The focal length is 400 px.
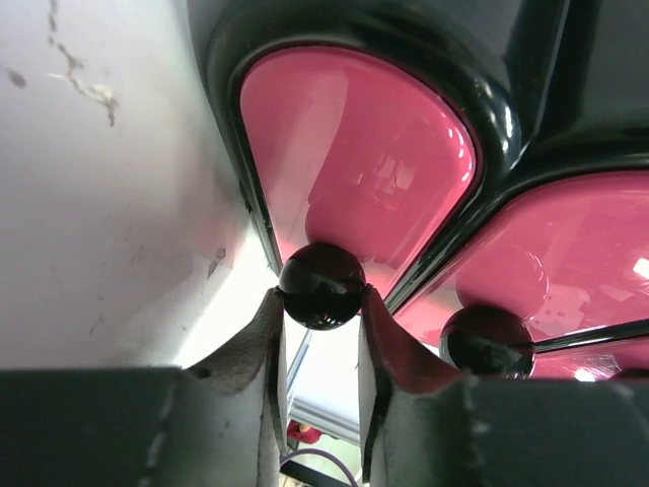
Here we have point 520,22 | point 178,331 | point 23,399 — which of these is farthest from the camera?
point 178,331

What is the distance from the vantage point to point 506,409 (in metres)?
0.034

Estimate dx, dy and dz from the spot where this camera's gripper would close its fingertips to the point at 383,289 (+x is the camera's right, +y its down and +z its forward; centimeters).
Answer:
(2.3, -0.1, 0.7)

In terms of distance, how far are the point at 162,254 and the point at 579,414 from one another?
0.086m

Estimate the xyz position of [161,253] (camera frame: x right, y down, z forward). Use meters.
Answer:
(-0.039, 0.002, 0.093)

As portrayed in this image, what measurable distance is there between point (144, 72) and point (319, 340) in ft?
2.387

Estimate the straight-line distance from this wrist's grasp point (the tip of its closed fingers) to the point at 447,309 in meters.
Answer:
0.047

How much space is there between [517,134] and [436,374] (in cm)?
4.3

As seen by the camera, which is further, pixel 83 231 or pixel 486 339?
pixel 486 339

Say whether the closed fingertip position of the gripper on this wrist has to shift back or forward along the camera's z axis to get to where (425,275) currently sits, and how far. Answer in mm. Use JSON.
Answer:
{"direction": "back", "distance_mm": 21}

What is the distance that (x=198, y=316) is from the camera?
13.0 centimetres

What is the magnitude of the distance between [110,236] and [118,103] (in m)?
0.024

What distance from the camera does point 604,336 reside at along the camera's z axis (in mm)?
122

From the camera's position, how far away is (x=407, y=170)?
0.259 feet

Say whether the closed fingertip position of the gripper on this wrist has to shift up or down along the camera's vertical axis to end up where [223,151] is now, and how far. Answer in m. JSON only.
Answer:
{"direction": "up", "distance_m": 0.043}

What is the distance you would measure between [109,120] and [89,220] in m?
0.017

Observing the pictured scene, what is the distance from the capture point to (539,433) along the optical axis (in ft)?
0.101

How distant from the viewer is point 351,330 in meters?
0.721

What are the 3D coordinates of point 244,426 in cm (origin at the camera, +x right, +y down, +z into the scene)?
(-1.2, 2.5, 5.5)

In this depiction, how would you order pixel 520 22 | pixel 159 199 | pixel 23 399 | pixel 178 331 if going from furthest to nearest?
pixel 178 331
pixel 159 199
pixel 520 22
pixel 23 399

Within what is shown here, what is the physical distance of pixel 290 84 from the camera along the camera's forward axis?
0.229ft

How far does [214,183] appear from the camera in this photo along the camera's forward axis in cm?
10.6

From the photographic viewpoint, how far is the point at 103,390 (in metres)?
0.033

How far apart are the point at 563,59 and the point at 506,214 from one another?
3.0 cm

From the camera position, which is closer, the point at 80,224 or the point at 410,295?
the point at 80,224

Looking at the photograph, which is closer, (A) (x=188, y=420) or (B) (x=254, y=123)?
(A) (x=188, y=420)

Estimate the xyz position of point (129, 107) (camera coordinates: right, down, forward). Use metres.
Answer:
(-0.033, -0.023, 0.064)
